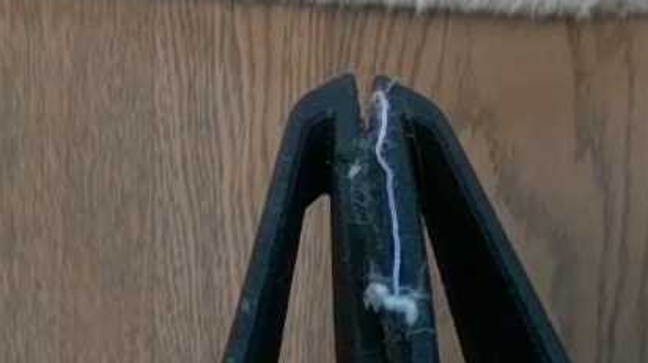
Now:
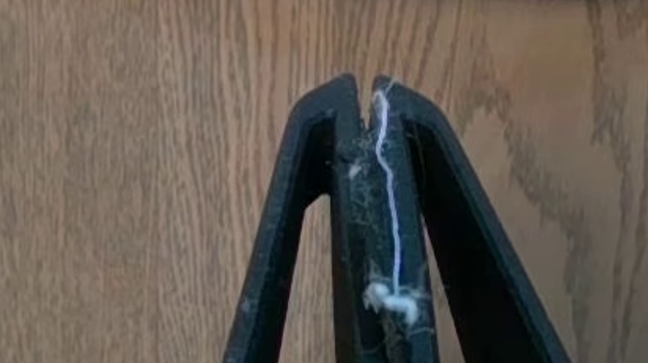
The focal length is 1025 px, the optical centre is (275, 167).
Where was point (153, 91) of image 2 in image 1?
[150, 114]
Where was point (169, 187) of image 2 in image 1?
[165, 208]
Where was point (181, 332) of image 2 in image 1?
[177, 351]
